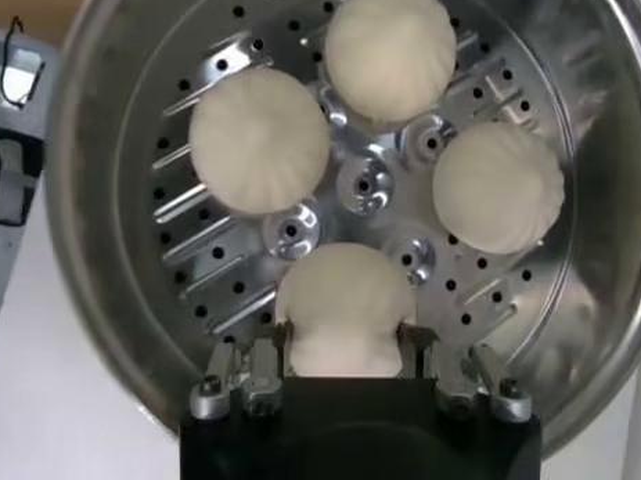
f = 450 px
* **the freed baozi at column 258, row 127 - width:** 2.7 inches.
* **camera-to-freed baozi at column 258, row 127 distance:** 8.5 inches.
